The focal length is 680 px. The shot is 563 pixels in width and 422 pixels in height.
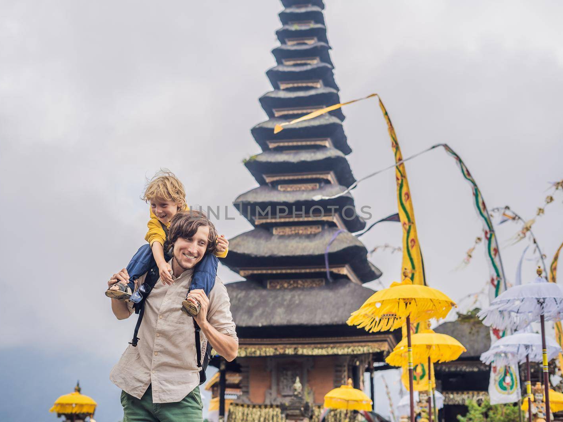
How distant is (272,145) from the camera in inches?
1016

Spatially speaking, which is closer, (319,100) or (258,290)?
(258,290)

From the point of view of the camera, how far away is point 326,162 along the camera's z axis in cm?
2433

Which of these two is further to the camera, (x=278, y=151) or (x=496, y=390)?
(x=278, y=151)

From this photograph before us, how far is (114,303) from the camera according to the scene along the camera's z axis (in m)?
3.50

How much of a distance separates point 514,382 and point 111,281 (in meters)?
14.9

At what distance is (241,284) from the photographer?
2295 centimetres

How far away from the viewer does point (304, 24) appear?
28.8m

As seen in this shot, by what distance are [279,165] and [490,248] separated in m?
9.87

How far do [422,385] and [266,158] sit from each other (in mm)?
11005

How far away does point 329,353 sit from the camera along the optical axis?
19.8 metres

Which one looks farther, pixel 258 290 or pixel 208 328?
pixel 258 290

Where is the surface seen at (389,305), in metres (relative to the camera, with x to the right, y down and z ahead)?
(1.79, 1.57, 11.33)

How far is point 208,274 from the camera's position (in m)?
3.48

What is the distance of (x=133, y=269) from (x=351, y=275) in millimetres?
19928

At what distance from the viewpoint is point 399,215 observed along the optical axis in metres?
18.5

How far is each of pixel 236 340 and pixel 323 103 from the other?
77.5ft

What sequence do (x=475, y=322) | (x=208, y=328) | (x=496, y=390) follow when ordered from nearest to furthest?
1. (x=208, y=328)
2. (x=496, y=390)
3. (x=475, y=322)

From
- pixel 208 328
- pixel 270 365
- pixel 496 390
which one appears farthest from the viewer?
pixel 270 365

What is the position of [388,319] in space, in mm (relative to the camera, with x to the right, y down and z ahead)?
(1990, 2027, 12663)

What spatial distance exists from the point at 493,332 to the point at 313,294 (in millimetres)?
6884

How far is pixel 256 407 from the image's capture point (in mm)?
20060

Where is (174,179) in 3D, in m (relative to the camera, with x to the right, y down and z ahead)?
(-0.61, -0.18, 3.86)
